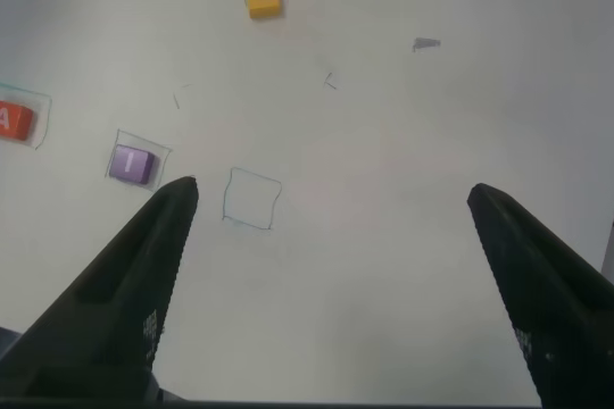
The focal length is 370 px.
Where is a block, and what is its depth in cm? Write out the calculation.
Pixel: (7, 117)
Edges: (2, 137), (11, 103)
Apparent size = √((11 - 2)² + (137 - 103)²) = 35 px
Real size ≈ 3.1 cm
Depth = focal length · real size / apparent size = 370 · 3.1 / 35 = 32.8 cm
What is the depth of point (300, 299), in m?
0.348
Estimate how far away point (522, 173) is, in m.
0.371
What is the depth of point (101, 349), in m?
0.069
